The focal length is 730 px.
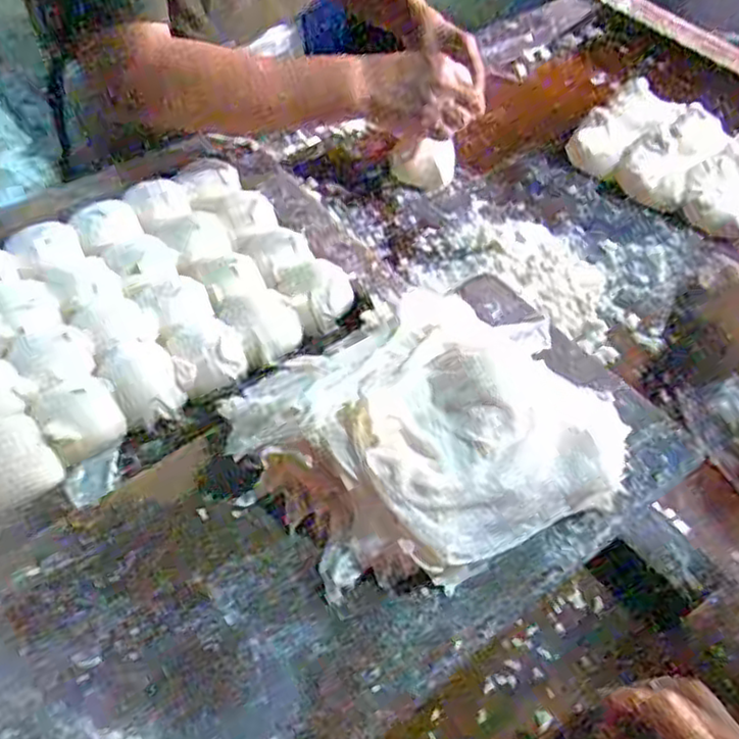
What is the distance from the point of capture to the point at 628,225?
0.770 metres

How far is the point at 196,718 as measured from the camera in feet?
1.325

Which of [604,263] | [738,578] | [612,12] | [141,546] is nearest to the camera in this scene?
[141,546]

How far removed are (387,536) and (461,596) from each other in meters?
0.059

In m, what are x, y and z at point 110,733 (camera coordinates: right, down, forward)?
(-0.141, 0.198, 0.398)

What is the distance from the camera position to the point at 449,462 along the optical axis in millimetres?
455

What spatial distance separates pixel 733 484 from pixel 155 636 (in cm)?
45.0

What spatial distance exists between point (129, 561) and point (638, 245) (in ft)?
1.913

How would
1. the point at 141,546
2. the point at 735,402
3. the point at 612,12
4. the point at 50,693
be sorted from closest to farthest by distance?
the point at 50,693
the point at 141,546
the point at 735,402
the point at 612,12

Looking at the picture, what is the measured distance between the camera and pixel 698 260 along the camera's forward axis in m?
0.744

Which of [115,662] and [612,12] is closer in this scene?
[115,662]

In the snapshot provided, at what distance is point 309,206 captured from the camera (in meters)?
0.708

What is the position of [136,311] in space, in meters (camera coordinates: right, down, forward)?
(-0.196, -0.048, 0.613)

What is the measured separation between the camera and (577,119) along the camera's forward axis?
852 mm

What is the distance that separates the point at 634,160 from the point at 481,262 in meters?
0.244

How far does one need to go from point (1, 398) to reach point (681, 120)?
765 mm

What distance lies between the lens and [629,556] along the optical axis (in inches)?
20.40

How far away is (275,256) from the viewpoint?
0.662m

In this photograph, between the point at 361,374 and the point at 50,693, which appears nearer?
the point at 50,693

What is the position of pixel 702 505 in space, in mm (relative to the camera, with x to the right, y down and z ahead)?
(259, 106, 567)

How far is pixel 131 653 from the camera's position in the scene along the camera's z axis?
424mm

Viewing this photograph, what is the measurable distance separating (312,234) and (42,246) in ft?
0.793
